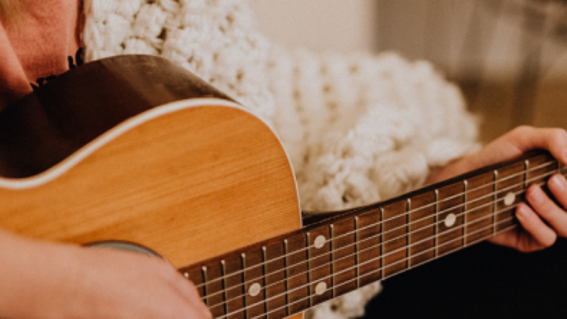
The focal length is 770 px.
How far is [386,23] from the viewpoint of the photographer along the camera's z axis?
271 centimetres

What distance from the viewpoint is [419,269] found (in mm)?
917

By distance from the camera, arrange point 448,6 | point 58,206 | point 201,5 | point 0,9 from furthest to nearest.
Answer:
point 448,6 → point 201,5 → point 0,9 → point 58,206

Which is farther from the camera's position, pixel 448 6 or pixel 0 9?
pixel 448 6

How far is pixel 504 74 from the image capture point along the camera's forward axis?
106 inches

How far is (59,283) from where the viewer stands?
1.73ft

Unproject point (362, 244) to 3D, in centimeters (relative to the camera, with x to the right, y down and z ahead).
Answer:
(7, 8, 74)

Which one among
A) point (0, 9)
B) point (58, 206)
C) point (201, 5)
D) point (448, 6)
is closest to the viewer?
point (58, 206)

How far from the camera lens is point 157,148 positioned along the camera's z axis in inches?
24.6

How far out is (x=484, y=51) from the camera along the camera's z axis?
8.84ft

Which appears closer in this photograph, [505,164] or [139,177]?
[139,177]

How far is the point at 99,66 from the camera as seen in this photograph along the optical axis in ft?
2.27

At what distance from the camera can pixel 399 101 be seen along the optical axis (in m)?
1.12

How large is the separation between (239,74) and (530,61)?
77.2 inches

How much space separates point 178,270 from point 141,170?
0.09 meters

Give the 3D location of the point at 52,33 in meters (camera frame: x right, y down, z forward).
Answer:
(-0.23, -0.13, 0.77)

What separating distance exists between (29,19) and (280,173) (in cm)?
29

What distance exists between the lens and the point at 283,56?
1.17 m

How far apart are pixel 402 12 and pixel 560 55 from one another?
1.77 ft

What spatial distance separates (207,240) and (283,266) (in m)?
0.08

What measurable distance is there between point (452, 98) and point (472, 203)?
1.38 ft

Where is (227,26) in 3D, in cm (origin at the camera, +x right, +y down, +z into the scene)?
(-6, -15, 88)
